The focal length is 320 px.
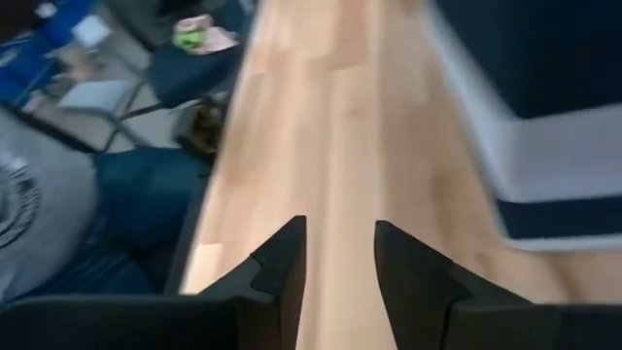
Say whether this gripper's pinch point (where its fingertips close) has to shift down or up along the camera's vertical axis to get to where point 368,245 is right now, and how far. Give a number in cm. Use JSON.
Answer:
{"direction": "down", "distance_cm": 3.6}

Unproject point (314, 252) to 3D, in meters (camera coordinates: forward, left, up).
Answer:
(0.261, -0.002, -0.064)

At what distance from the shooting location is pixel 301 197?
0.968 ft

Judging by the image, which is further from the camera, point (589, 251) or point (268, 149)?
point (268, 149)

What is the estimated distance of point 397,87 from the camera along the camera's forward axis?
31.9cm

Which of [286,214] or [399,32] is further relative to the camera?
[399,32]

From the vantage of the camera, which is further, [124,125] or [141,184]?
[124,125]

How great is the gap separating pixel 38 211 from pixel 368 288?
2.099 feet

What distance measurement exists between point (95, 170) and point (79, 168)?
0.05 meters

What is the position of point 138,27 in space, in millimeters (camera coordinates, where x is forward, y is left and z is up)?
(1392, 774, 662)

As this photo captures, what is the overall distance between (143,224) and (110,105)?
0.29 meters

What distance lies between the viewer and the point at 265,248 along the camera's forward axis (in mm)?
79

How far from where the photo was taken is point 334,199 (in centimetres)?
28.0

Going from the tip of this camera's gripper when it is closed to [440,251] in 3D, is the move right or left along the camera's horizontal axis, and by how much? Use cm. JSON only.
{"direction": "right", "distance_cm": 8.2}

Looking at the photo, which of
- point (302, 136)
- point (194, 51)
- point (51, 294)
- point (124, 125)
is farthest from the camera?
point (194, 51)

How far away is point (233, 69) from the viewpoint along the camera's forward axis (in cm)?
46.4

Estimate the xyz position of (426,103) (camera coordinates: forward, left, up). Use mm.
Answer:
(295, -108, 68)

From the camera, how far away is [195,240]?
1.045ft

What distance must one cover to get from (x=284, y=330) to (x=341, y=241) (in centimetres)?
19.6

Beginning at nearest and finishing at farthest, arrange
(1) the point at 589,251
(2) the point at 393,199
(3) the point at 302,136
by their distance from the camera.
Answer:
1. (1) the point at 589,251
2. (2) the point at 393,199
3. (3) the point at 302,136

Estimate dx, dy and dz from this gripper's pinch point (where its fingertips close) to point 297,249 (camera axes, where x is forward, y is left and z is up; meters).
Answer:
(-0.030, 0.014, 0.000)

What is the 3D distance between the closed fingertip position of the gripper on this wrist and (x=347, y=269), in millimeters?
145

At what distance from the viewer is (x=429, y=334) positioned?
67 millimetres

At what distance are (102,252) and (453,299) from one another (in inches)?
31.99

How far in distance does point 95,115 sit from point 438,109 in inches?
31.19

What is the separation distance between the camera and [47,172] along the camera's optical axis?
0.59 m

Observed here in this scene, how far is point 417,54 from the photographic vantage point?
0.33m
